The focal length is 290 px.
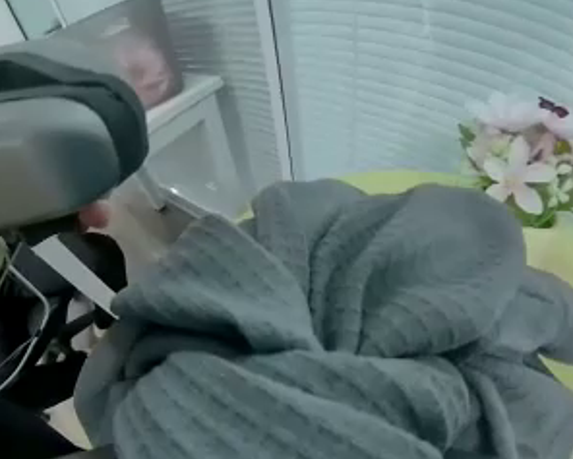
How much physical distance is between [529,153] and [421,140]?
312mm

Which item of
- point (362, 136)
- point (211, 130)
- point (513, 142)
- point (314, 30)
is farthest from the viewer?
point (211, 130)

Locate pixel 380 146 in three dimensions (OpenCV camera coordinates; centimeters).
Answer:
(18.6, -17.0, 58.1)

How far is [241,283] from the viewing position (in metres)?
0.10

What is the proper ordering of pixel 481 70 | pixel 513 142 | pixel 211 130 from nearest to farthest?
pixel 513 142
pixel 481 70
pixel 211 130

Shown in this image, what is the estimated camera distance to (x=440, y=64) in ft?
1.34

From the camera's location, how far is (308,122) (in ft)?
2.17

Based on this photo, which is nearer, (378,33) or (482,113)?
(482,113)

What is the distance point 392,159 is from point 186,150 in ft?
2.07

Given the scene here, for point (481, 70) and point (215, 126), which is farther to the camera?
point (215, 126)

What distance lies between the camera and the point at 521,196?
0.22m

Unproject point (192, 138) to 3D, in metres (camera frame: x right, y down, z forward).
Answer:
(-0.265, -0.267, 0.825)

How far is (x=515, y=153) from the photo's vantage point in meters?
0.22

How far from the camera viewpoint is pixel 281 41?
0.54 m

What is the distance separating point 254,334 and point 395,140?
55.2 centimetres

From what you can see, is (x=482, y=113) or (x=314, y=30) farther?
(x=314, y=30)

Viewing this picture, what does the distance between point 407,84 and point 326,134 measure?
22.0 centimetres

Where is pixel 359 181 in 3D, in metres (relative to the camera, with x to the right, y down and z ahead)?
(0.106, -0.072, 0.430)

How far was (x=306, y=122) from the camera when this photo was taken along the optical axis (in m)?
0.66

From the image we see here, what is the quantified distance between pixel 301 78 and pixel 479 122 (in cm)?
42.6

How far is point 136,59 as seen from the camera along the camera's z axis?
1.846 ft

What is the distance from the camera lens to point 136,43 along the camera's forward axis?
0.55 m

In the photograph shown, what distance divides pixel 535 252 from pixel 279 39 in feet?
1.80
